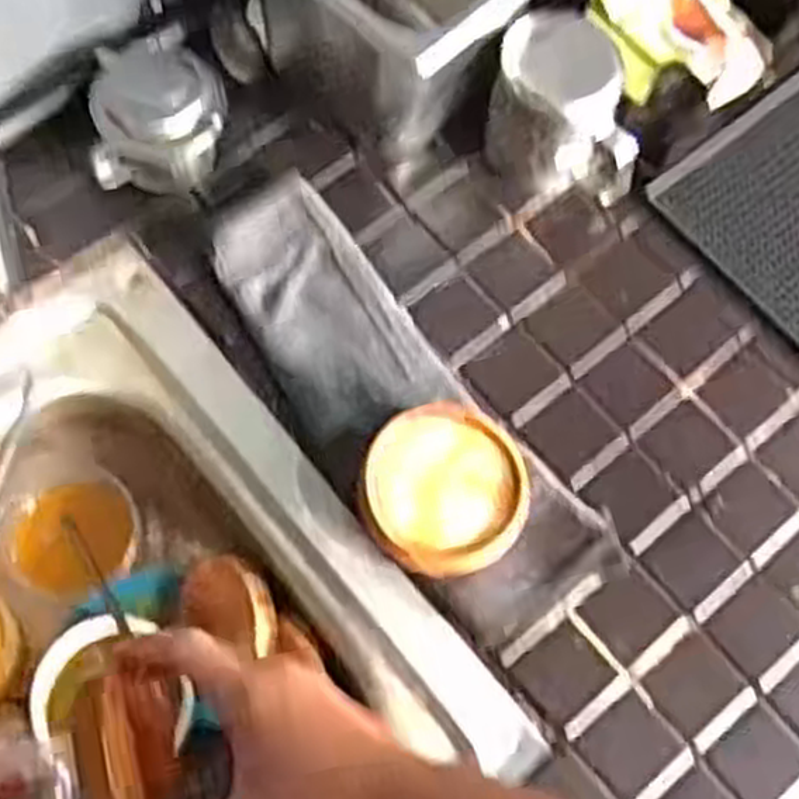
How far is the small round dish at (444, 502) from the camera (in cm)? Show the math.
Endpoints: (441, 402), (441, 580)
Physical size ≈ 10.2 cm
Size in pixels = 580 - 402 = 178 px
Focal length ≈ 1100 px
Depth = focal length × physical size / size in pixels = 1100 × 10.2 / 178 = 63.0 cm
